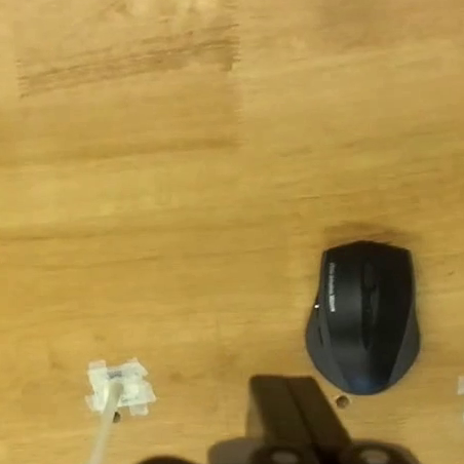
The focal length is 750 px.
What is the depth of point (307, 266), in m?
0.491
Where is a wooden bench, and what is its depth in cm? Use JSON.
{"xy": [118, 226], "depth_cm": 49.6}
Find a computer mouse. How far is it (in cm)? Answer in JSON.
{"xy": [363, 316], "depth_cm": 48.3}
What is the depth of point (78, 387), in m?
0.541
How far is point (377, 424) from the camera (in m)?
0.526
